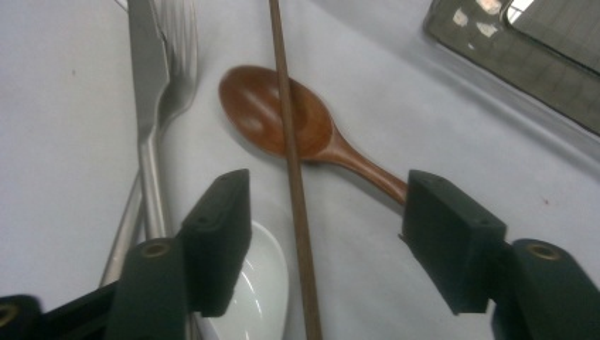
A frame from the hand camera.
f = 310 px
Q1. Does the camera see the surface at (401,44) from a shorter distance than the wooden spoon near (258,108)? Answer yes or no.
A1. no

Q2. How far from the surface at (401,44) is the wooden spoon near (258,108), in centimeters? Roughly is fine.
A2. 10 cm

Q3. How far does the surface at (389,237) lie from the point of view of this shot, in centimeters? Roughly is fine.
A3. 15 cm

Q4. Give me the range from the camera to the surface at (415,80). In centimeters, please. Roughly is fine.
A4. 18 cm

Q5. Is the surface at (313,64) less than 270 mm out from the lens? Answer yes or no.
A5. yes

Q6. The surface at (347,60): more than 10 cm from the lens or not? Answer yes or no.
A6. yes

